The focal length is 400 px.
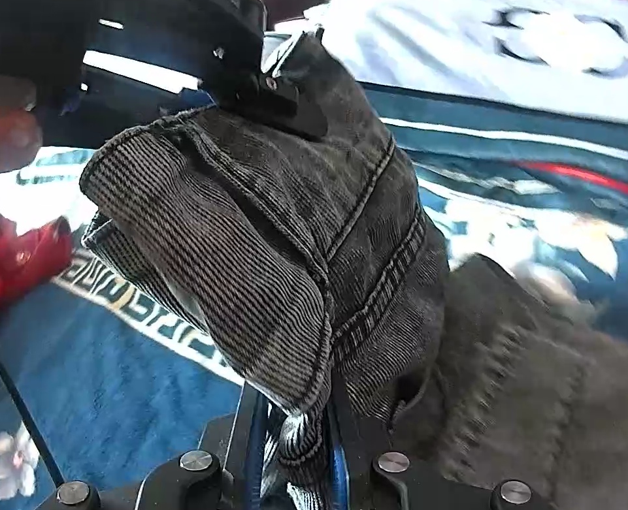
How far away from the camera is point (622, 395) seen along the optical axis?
0.175 m

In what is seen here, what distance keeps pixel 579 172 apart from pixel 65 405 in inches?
20.85

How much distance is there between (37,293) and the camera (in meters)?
0.413

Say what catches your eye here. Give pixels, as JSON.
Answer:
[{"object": "pants", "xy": [292, 237]}]

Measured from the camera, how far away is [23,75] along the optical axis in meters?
0.074

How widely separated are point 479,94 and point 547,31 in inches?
5.34

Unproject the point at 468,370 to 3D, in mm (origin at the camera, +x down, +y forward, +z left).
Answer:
(66, 217, -91)

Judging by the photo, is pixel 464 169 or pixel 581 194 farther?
pixel 464 169

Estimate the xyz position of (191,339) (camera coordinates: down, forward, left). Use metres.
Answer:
(0.069, 0.314, 0.100)

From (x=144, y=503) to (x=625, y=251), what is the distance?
0.384m

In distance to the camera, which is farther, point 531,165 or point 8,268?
point 8,268

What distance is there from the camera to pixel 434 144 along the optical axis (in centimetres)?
42.5

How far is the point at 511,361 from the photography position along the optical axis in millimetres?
218

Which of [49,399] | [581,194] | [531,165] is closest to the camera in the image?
[49,399]

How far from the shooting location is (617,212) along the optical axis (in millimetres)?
308

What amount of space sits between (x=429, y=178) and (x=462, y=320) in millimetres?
203

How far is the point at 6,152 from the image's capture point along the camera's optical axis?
0.246ft

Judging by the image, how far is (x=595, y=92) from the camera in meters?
0.336
